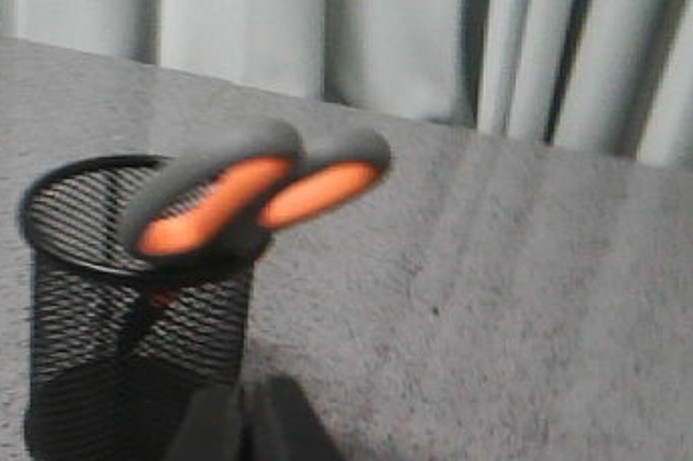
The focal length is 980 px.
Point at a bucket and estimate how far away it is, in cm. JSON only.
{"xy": [137, 325], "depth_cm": 31.9}
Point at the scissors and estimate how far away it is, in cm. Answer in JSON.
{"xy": [248, 194], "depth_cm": 27.5}
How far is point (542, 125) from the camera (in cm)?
73.4
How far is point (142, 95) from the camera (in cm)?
69.3
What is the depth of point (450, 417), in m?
0.415
